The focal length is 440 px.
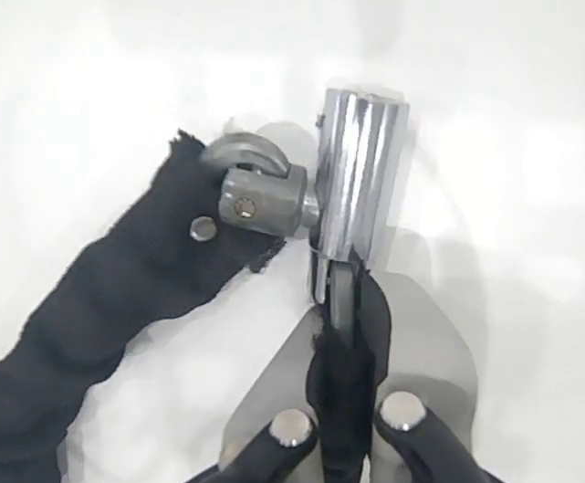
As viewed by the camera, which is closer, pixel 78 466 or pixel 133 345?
pixel 133 345

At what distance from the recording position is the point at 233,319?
0.425 ft

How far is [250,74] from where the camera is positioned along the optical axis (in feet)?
0.35

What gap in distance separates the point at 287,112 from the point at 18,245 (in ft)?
0.29

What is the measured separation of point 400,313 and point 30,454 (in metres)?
0.14

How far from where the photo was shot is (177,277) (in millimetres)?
114

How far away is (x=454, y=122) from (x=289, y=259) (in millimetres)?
53

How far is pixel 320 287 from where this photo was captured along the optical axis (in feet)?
0.34

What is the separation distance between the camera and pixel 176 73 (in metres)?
0.11

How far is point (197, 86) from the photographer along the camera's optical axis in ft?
0.36

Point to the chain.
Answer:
(40, 365)

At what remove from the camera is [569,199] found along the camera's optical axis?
9.9 cm

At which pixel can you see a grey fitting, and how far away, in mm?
(257, 201), 94 mm

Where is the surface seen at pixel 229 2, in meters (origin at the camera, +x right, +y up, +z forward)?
(-0.013, 0.051, 0.104)

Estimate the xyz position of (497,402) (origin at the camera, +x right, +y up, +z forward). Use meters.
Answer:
(0.062, -0.048, 0.120)

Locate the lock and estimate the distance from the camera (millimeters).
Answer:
(359, 162), 92 millimeters

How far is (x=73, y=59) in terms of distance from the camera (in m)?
0.12

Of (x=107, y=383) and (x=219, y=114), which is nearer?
(x=219, y=114)

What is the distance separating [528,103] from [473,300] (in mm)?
49

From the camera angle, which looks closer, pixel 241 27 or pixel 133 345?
pixel 241 27
